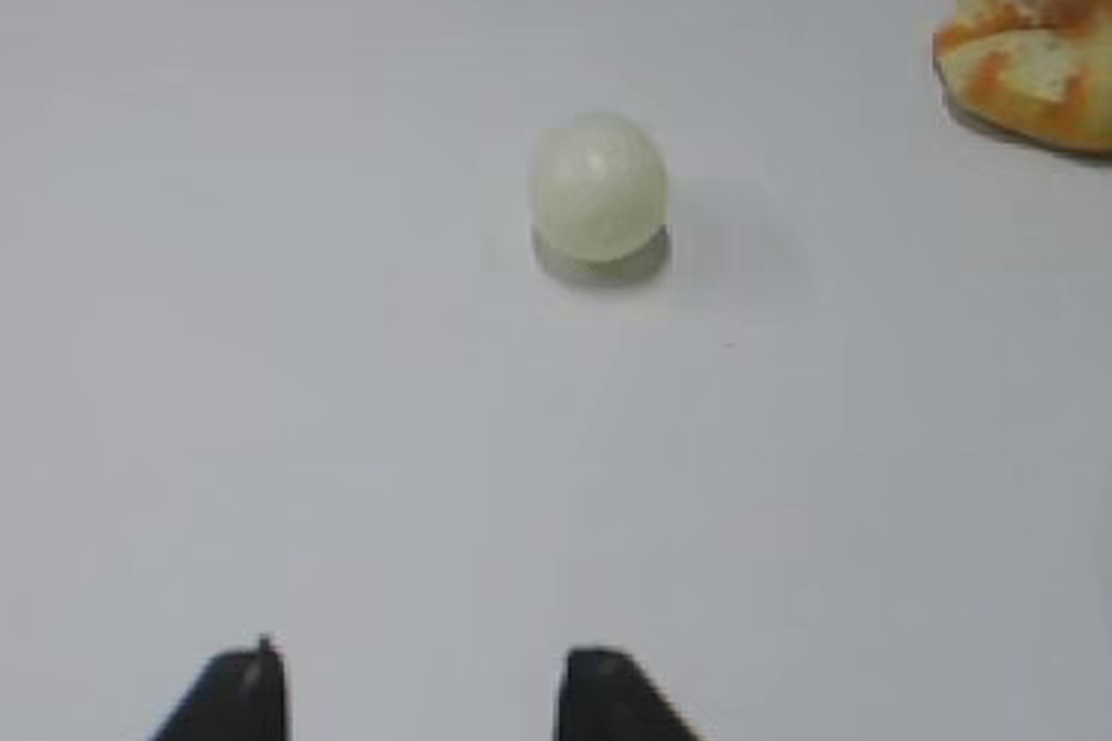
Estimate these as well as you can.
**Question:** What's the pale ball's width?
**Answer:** 4.2 cm

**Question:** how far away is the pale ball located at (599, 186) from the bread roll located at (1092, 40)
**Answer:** 17.6 cm

